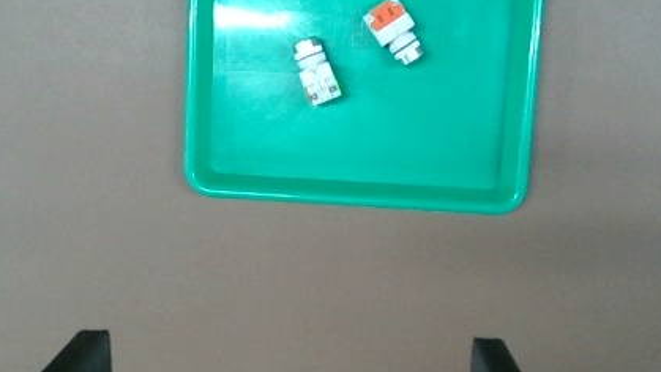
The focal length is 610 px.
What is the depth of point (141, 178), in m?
0.64
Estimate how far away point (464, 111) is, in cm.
61.2
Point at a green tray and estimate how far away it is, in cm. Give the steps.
Pixel: (431, 134)
Endpoints: (188, 67), (535, 82)
Apparent size = sqrt((535 - 188)^2 + (82 - 67)^2) = 347 px
Physical size ≈ 33.6 cm
Distance = focal length * physical size / apparent size = 610 * 33.6 / 347 = 59.1 cm
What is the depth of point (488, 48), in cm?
60.3
